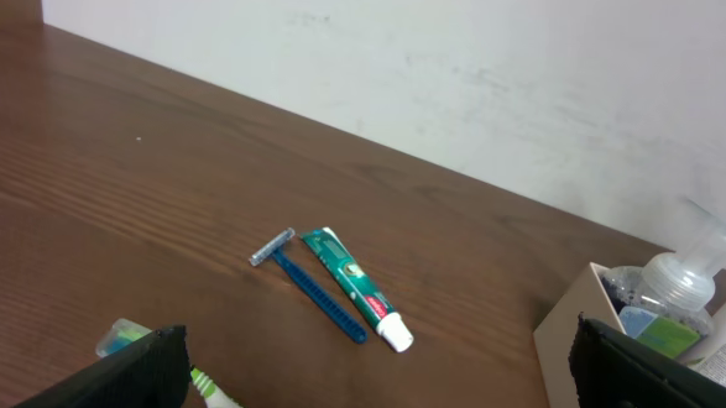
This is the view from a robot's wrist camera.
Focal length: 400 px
Question: In this image, is the spot at (x=656, y=345) over 500mm away from the camera?
Answer: No

Question: Between the spot at (x=179, y=115) and the spot at (x=709, y=247), what's closest to the camera?
Answer: The spot at (x=709, y=247)

Question: Taking the spot at (x=521, y=273) as the closer one, how much farther is the spot at (x=372, y=182)? (Unit: mm)
Answer: Roughly 69mm

Question: Can you estimate how far the spot at (x=709, y=247) is from the spot at (x=179, y=115)? (Unit: mm)
Answer: Roughly 544mm

Question: I'd like the distance from the camera to the spot at (x=411, y=152). (Unit: mm)
Answer: Roughly 625mm

Question: Looking at this photo, what's the depth of the spot at (x=595, y=260)? (Unit: mm)
Answer: Roughly 529mm

Question: How far do you reckon the spot at (x=595, y=260) is from the spot at (x=521, y=273)? (Unit: mm)
Answer: Roughly 155mm

